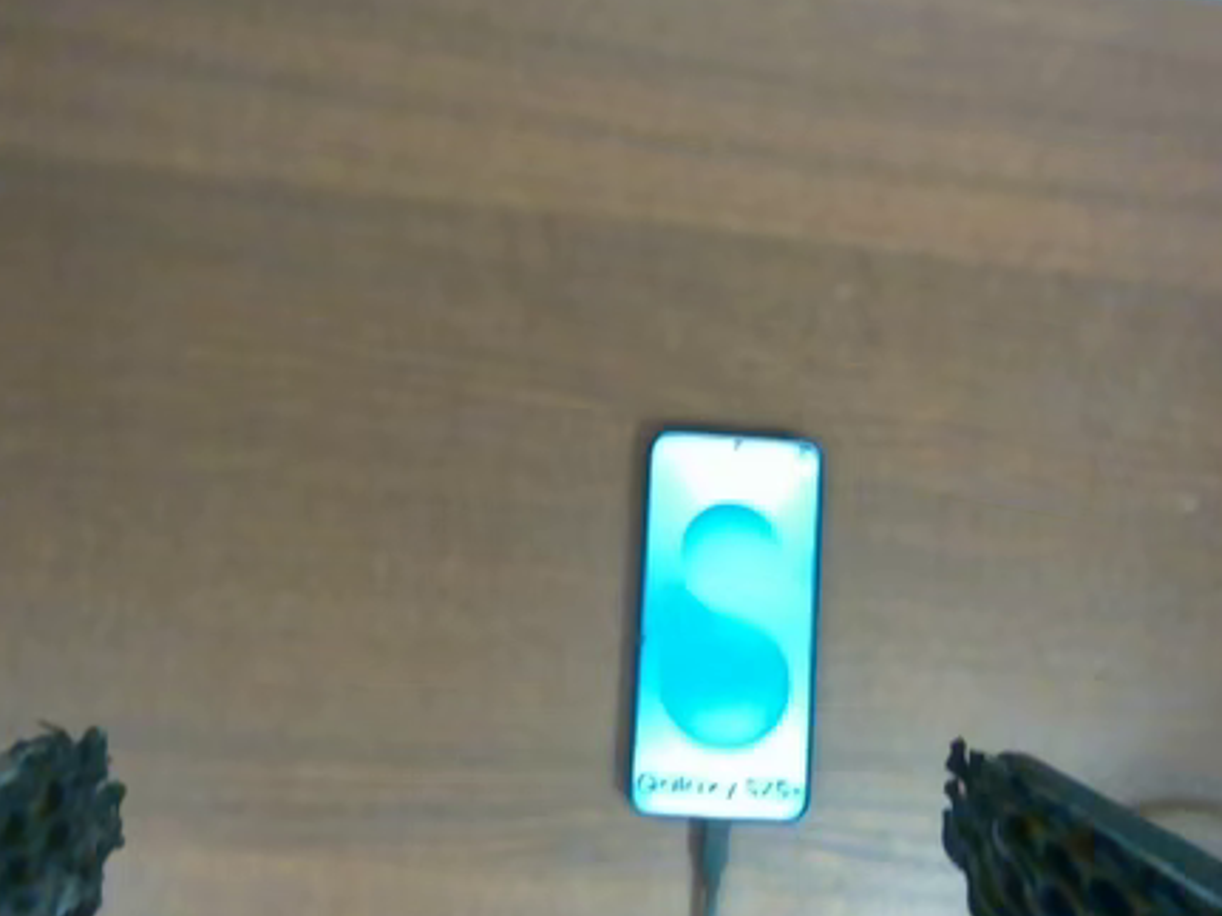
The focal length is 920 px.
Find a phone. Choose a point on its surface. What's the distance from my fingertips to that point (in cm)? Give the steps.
Where the fingertips would meet: at (543, 793), depth ≈ 9.5 cm
Phone: at (724, 718), depth ≈ 38.0 cm
Forward = object depth - fingertip depth = 38.0 - 9.5 = 28.5 cm
Right of the fingertips ≈ 7.2 cm
Down from the fingertips ≈ 7.0 cm
Total distance = √(forward² + right² + down²) = √(28.5² + 7.2² + 7.0²) = 30.2 cm
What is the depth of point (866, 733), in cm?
39.4
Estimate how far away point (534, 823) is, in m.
0.38
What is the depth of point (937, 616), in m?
0.40
